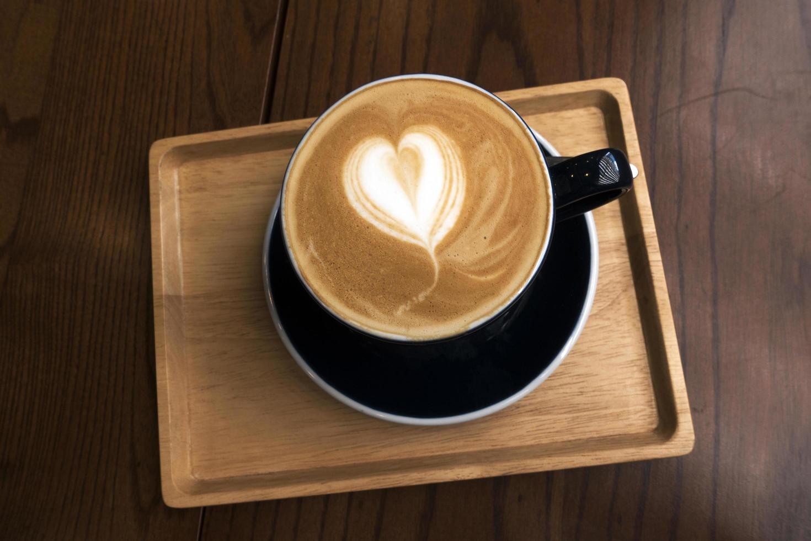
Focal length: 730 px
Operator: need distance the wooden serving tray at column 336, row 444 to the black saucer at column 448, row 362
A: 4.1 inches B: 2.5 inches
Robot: B
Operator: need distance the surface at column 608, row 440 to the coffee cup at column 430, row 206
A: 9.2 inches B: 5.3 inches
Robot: B
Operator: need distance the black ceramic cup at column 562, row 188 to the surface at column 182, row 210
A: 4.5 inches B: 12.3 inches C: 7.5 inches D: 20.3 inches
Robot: C
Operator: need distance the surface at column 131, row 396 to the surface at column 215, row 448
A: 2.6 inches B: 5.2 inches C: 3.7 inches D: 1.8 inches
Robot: A
